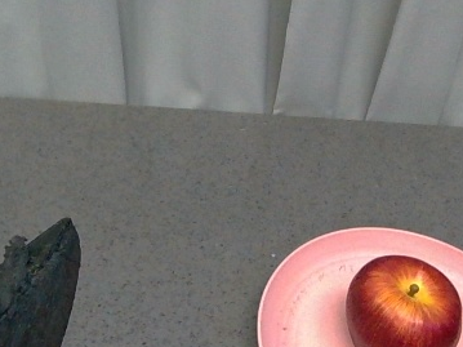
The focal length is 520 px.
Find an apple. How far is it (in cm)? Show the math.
Location: (404, 310)
Opposite edges: (347, 317), (461, 317)
Span in the image = 461 - 347 = 114 px
Real span ≈ 7.6 cm
Distance from the camera = focal length × real span / span in the image = 520 × 7.6 / 114 = 34.7 cm
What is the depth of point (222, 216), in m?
0.52
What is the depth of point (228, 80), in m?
0.68
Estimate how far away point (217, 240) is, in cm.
49.3
